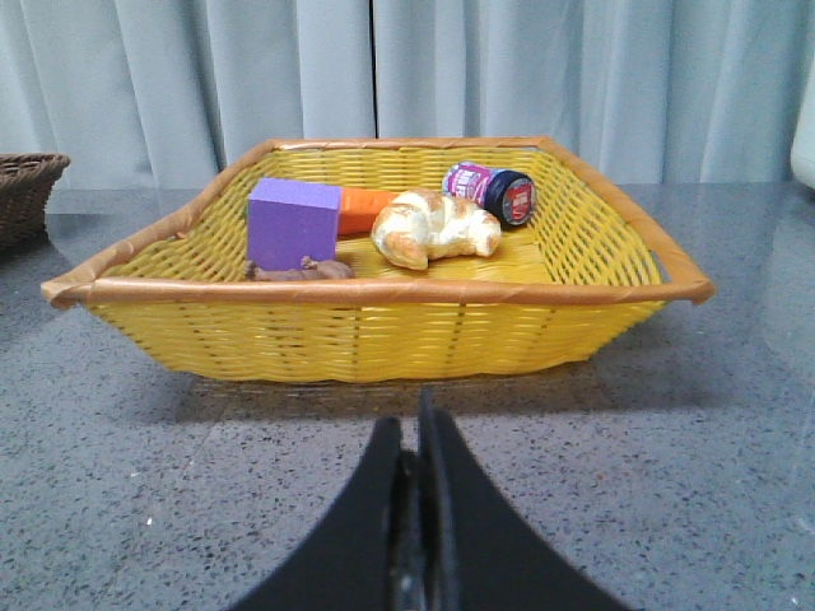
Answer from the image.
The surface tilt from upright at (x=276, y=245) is 7 degrees.
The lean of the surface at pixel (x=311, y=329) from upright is 22 degrees.
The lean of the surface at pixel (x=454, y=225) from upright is 32 degrees.
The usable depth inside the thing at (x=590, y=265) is 6.7 centimeters.
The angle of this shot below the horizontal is 24 degrees.
